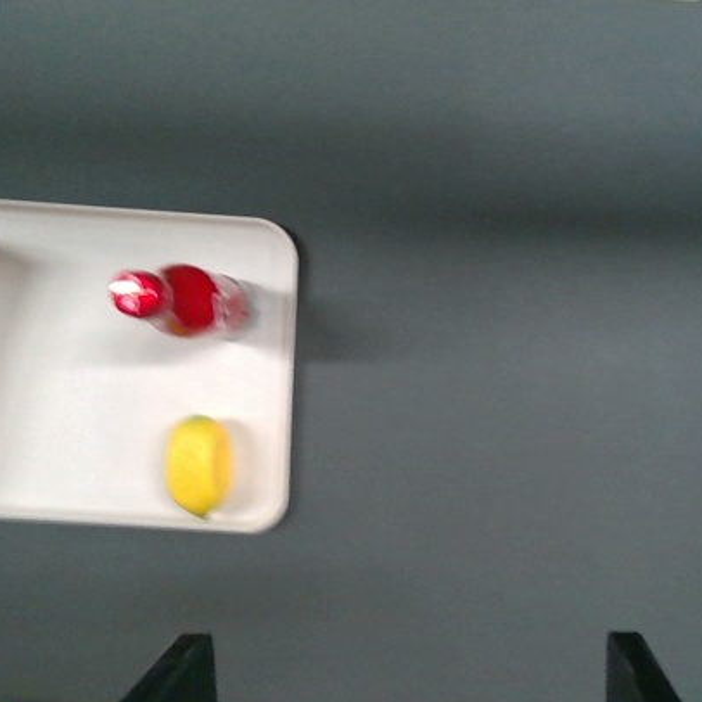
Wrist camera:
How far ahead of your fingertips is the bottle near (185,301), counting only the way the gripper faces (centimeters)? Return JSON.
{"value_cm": 31.3}
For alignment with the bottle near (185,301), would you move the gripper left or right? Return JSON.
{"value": "left"}
